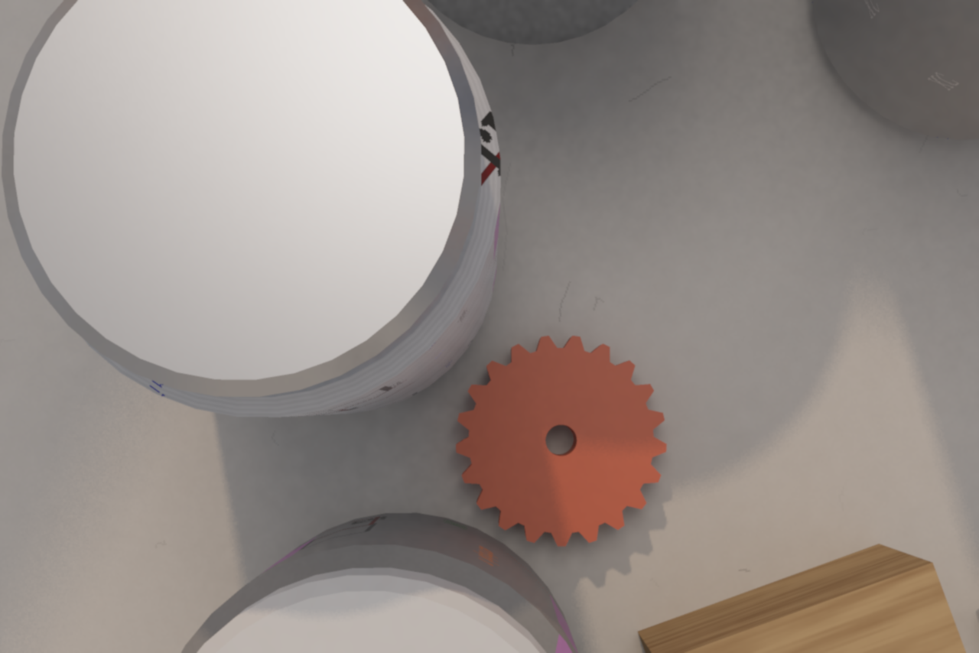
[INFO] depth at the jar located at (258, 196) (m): 0.20
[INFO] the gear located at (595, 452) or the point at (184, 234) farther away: gear located at (595, 452)
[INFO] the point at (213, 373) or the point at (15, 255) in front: point at (213, 373)
